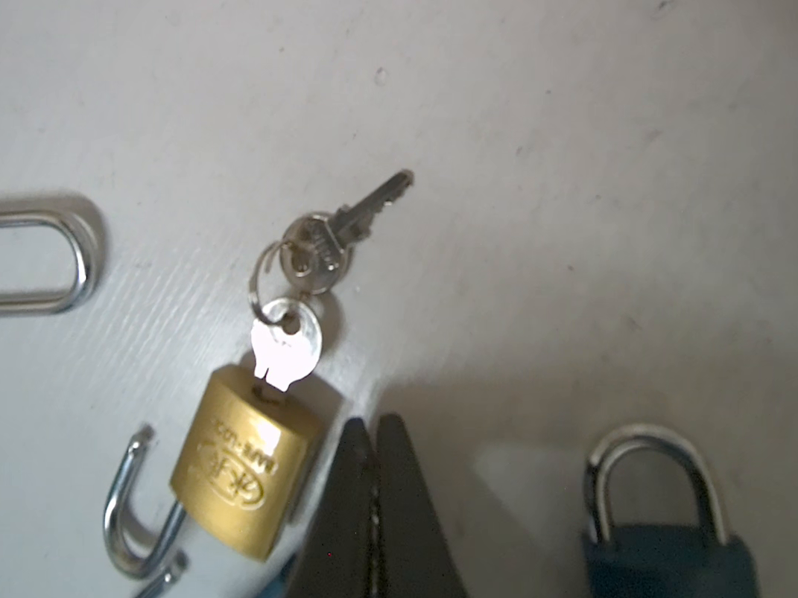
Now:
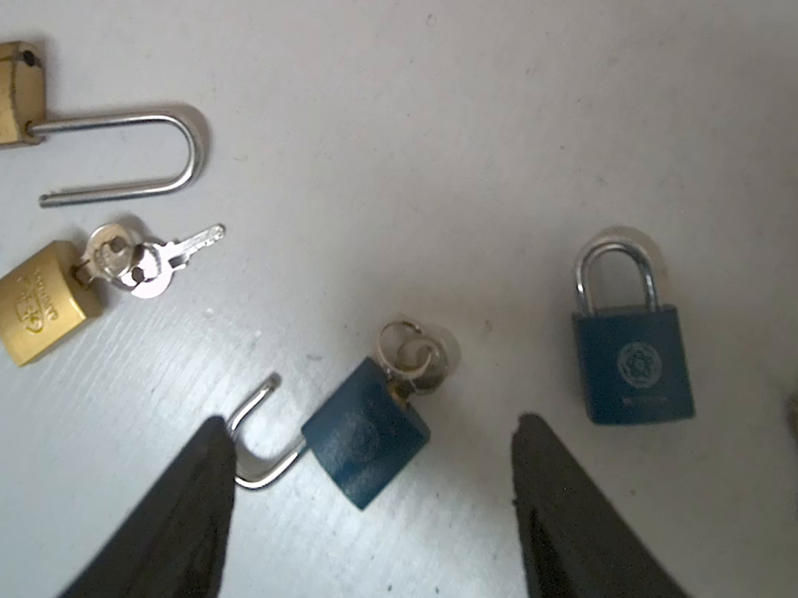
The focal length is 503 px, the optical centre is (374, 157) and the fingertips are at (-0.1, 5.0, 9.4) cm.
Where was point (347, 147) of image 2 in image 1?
[270, 257]
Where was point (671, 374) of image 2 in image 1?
out of view
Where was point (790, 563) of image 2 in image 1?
out of view
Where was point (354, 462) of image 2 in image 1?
out of view
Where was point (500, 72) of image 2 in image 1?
[479, 151]
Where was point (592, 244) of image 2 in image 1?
[615, 434]
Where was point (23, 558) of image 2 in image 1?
out of view
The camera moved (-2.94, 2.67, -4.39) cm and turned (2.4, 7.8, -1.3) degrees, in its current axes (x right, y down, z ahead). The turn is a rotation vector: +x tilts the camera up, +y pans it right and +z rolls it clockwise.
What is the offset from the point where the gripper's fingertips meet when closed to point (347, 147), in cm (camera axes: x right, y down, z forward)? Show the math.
Match in image 1: (270, 257)
Lens distortion: small
Without the rotation = (270, 257) rotated by (-2.4, -7.8, 1.3) degrees = (192, 280)
Disparity in x = 192 - 347 = -155 px
Pixels from centre = 192 - 374 = -182 px
Depth = (focal length * move right - pixels from centre * move ahead) / disparity = (503 * (-2.94) - (-182) * (-4.39)) / (-155) = (-1478.82 - 798.98) / (-155) = -2277.8 / (-155) = 14.7 cm
Right of the camera = (x - centre x) * depth / focal length = (347 - 374) * 14.7 / 503 = -0.8 cm
Down from the camera = (y - centre y) * depth / focal length = (147 - 157) * 14.7 / 503 = -0.3 cm
Offset = (right, down, depth) - fingertips = (-0.8, -0.3, 14.7) - (-0.1, 5.0, 9.4) = (-0.7, -5.3, 5.3) cm
Between the fingers? no
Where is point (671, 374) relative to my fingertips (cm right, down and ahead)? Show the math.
Match in image 1: out of view, so can't triangulate
Estimated depth ≈ 12.1 cm
Right of the camera ≈ 7.1 cm
Down from the camera ≈ 4.9 cm
Offset = (right, down, depth) - fingertips = (7.1, 4.9, 12.1) - (-0.1, 5.0, 9.4) = (7.2, -0.1, 2.7) cm
Between the fingers? no
